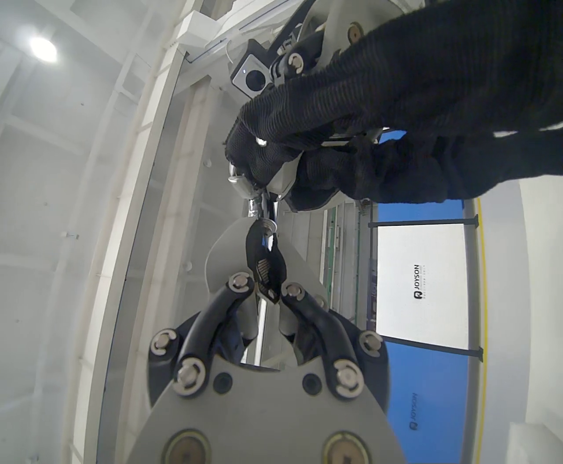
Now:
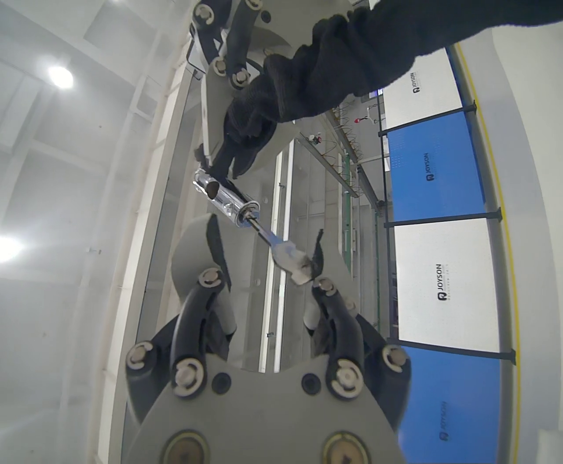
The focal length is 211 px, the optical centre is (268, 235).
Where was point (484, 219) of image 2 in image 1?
[462, 225]
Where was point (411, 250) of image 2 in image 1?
[392, 250]
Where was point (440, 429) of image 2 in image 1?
[409, 419]
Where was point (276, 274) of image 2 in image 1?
hidden
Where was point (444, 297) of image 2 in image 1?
[420, 295]
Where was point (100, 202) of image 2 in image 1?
[80, 185]
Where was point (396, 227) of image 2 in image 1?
[379, 228]
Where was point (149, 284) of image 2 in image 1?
[129, 273]
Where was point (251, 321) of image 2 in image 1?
hidden
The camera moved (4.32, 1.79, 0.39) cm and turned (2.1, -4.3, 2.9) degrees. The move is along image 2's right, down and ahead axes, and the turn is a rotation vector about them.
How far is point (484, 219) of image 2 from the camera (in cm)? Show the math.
In image 1: (462, 225)
Lens distortion: too large to triangulate
Estimated depth ~ 214.8 cm
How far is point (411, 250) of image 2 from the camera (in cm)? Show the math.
In image 1: (392, 250)
Lens distortion: small
Without the rotation = (392, 250) rotated by (-2.1, 4.3, -2.9) degrees = (416, 252)
Disparity in x = 416 - 411 = 5 px, too small to triangulate
Estimated depth ~ 251.2 cm
